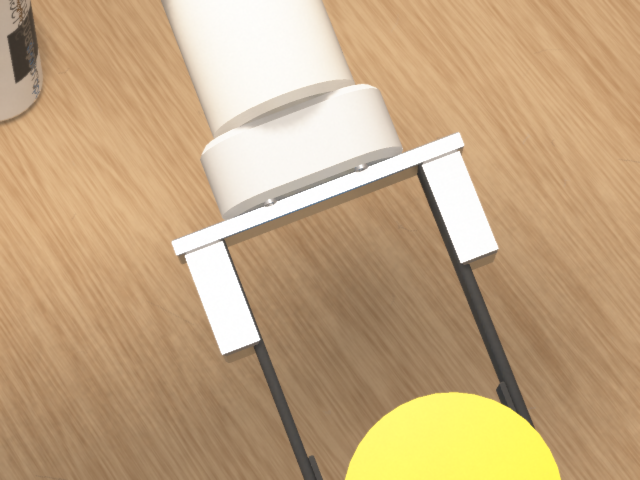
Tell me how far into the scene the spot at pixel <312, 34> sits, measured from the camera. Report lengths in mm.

825

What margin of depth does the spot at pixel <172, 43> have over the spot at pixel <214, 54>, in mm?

432

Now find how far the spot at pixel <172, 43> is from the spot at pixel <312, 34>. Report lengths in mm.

439

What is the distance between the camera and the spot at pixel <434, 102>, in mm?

1235

